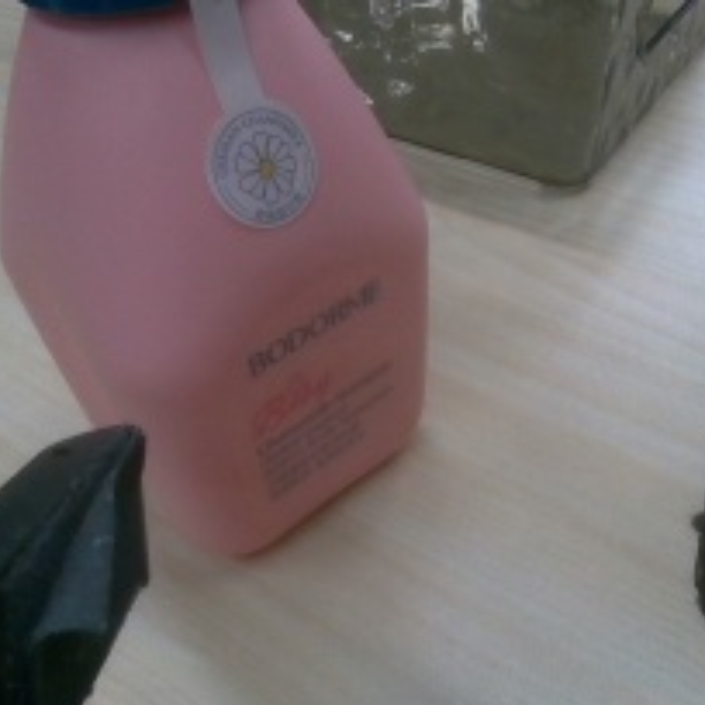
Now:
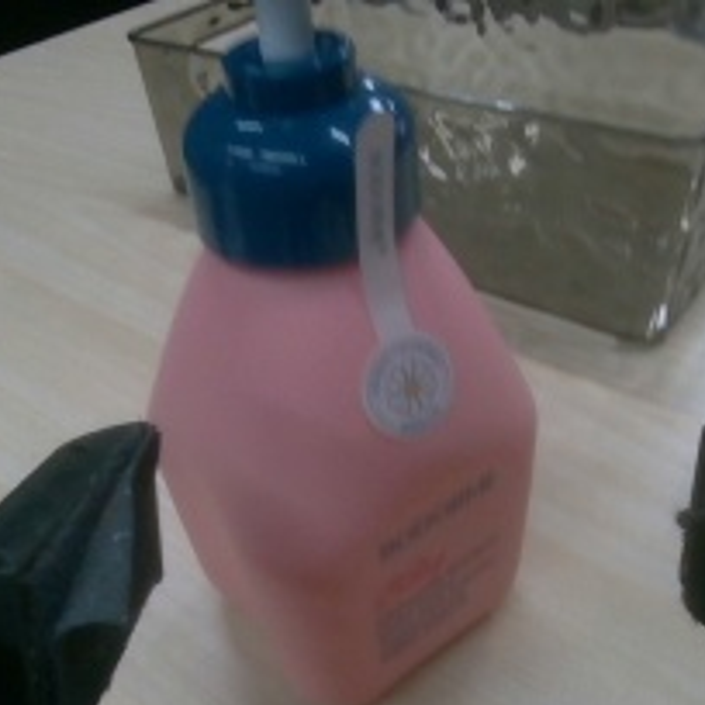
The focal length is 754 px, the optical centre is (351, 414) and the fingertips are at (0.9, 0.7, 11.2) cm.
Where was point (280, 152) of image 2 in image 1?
out of view
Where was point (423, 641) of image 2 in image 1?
[317, 479]
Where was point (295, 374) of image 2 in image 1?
[130, 149]
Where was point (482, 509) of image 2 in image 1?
[369, 326]
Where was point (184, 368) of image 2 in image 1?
[20, 157]
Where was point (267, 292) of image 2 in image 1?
[91, 49]
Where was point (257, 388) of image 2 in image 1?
[91, 169]
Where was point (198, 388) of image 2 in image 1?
[34, 179]
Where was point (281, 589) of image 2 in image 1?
[144, 409]
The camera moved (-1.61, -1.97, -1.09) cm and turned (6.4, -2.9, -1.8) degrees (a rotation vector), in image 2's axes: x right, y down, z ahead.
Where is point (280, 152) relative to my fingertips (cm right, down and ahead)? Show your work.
Same point in image 1: out of view, so can't triangulate
Depth ≈ 10.8 cm
Right of the camera = (x - centre x) · depth / focal length = (280 - 351) · 10.8 / 754 = -1.0 cm
Down from the camera = (y - centre y) · depth / focal length = (152 - 414) · 10.8 / 754 = -3.8 cm
From the fingertips = (right, down, depth) - fingertips = (-1.0, -3.8, 10.8) - (0.9, 0.7, 11.2) = (-1.9, -4.5, -0.4) cm
Between the fingers? no
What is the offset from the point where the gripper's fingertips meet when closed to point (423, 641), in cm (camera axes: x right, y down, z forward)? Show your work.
Same point in image 1: (317, 479)
Lens distortion: small
With the camera's turn undone = (317, 479) rotated by (-6.4, 2.9, 1.8) degrees = (352, 564)
Shift in y = 564 - 641 = -77 px
Pixels from centre = 564 - 414 = 150 px
Depth = (focal length · move down - pixels from centre · move ahead) / shift = (754 · (-1.97) - 150 · (-1.09)) / (-77) = (-1485.38 - (-163.5)) / (-77) = -1321.88 / (-77) = 17.2 cm
Right of the camera = (x - centre x) · depth / focal length = (423 - 351) · 17.2 / 754 = 1.6 cm
Down from the camera = (y - centre y) · depth / focal length = (641 - 414) · 17.2 / 754 = 5.2 cm
From the fingertips = (right, down, depth) - fingertips = (1.6, 5.2, 17.2) - (0.9, 0.7, 11.2) = (0.7, 4.5, 6.0) cm
Between the fingers? no
